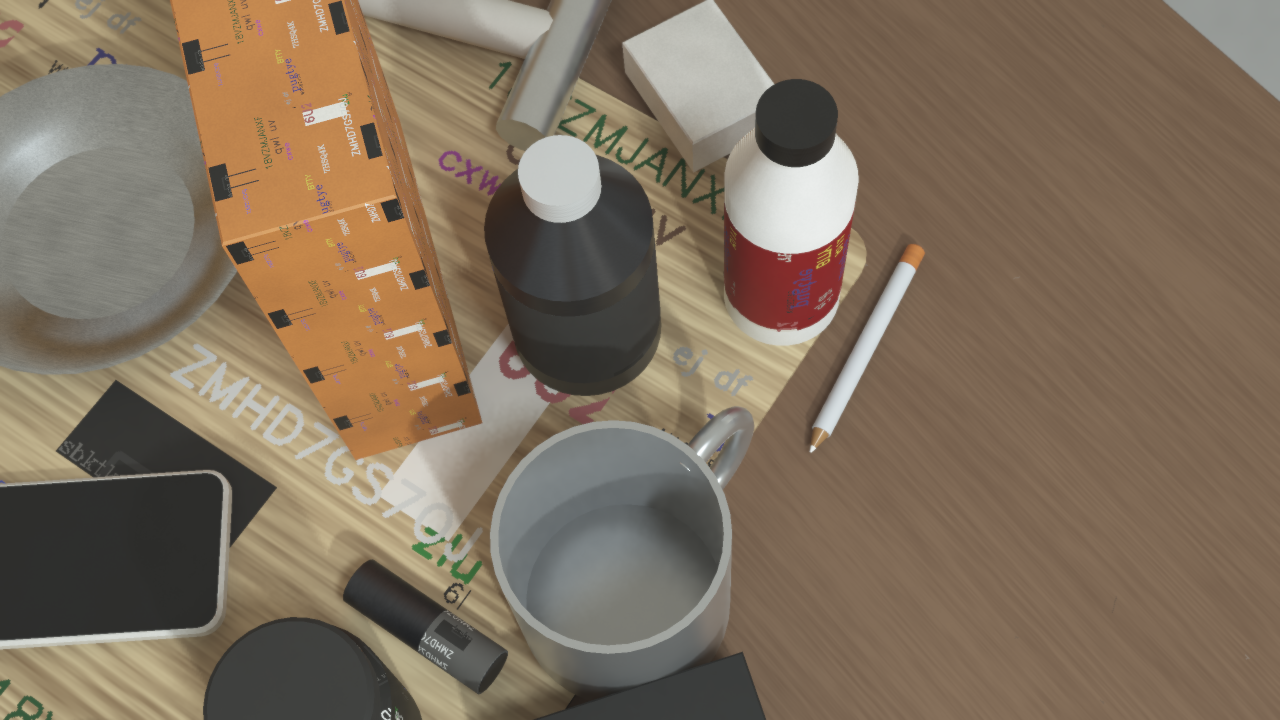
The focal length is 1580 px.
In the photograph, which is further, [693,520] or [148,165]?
[148,165]

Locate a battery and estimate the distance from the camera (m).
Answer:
[425, 626], 0.639 m

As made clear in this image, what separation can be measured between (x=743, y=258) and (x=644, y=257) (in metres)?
0.05

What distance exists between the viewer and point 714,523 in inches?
24.14

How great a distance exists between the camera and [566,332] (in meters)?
0.64

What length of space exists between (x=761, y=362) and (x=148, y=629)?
0.28 metres

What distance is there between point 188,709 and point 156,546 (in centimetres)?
7.1

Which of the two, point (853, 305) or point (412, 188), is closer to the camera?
point (412, 188)

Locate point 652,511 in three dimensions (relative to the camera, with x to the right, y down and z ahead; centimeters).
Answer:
(0.5, 6.4, 67.1)

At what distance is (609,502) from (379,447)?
10.4 centimetres

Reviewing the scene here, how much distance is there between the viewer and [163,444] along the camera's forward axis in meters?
0.70

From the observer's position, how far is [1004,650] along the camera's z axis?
648 mm

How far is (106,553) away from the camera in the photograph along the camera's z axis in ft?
2.20

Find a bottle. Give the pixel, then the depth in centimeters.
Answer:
(788,216), 60.1 centimeters

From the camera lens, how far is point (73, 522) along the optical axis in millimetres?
677

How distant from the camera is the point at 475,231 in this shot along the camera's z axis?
73.3 centimetres

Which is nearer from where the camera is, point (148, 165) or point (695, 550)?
point (695, 550)

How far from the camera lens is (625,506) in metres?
0.67

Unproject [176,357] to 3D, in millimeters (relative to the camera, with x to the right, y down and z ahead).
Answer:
(-210, -1, 715)
